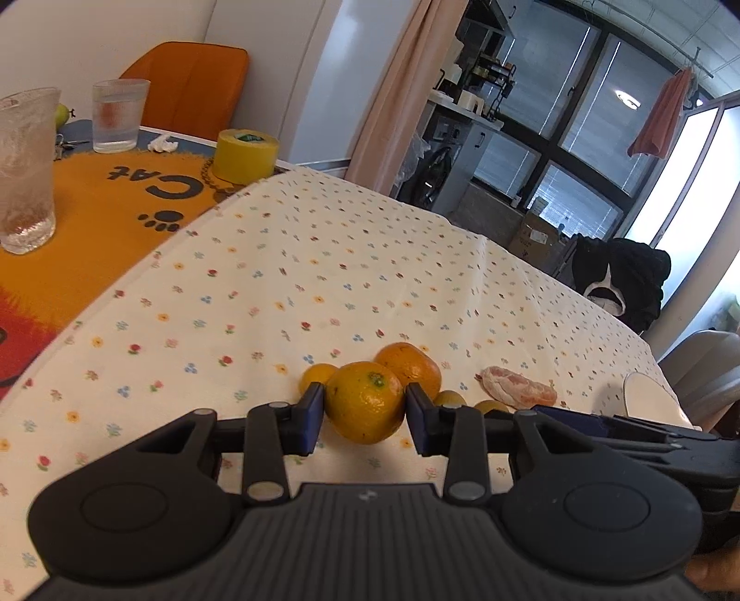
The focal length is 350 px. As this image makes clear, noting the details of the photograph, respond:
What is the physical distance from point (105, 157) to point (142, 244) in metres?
0.234

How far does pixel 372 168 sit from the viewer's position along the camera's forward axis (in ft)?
3.800

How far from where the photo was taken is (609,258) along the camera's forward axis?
1.033 metres

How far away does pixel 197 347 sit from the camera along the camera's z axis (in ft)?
0.609

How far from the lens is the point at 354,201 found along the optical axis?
1.424 feet

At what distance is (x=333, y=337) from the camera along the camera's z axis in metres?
0.238

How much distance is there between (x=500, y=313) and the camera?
35.3cm

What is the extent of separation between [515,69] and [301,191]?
2.830 m

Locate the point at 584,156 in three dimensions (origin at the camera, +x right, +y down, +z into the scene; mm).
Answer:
(1695, -1200, 2099)

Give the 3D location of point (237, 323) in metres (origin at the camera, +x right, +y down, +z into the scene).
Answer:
(-0.083, 0.009, 0.210)

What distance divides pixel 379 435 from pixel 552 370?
0.790 feet

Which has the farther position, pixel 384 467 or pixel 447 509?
pixel 384 467

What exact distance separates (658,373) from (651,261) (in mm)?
861

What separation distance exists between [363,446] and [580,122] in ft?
9.504

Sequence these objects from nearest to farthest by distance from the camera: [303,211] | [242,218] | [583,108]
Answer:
[242,218]
[303,211]
[583,108]

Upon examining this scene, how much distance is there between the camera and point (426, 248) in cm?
40.3

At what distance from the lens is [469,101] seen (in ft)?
5.416

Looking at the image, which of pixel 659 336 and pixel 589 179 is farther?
pixel 589 179

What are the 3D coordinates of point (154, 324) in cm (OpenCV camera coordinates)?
(-13.2, 0.9, 18.4)

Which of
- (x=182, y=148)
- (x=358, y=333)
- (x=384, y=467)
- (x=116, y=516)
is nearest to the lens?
(x=116, y=516)

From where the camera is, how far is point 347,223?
37.6 centimetres

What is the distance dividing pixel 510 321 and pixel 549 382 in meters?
0.087
